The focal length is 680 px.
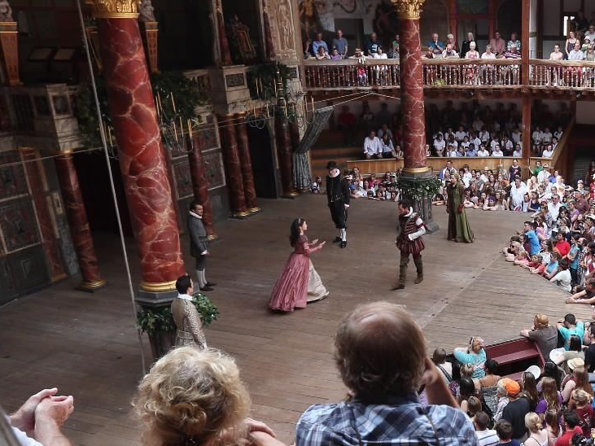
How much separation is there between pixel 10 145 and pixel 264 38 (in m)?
6.10

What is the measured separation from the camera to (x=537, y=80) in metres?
17.2

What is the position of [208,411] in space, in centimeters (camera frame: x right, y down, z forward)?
(-27, 57, 207)

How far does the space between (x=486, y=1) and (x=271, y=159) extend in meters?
9.43

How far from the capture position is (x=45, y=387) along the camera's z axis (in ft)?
25.8

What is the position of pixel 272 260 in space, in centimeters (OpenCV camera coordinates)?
(-43, 64, 1162)

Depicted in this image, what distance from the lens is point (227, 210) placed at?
582 inches

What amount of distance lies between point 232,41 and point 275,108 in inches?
63.8

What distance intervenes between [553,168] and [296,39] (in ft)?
25.8

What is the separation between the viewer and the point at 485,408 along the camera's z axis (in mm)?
6570

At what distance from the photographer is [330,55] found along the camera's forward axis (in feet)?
60.1

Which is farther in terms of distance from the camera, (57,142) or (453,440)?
(57,142)

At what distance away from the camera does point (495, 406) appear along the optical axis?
21.7 ft

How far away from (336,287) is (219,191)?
5261mm

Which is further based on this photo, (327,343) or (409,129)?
(409,129)

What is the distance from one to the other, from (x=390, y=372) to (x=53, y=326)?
347 inches

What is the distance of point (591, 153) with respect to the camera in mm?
19455

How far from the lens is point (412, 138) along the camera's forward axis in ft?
40.7

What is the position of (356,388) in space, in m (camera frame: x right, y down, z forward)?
(0.16, 0.46, 1.91)

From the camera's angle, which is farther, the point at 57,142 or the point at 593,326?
the point at 57,142

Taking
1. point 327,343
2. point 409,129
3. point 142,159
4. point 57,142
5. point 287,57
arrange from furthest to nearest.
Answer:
point 287,57, point 409,129, point 57,142, point 327,343, point 142,159

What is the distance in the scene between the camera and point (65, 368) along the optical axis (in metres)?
8.37

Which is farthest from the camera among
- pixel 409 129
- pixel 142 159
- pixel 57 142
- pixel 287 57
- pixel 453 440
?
pixel 287 57
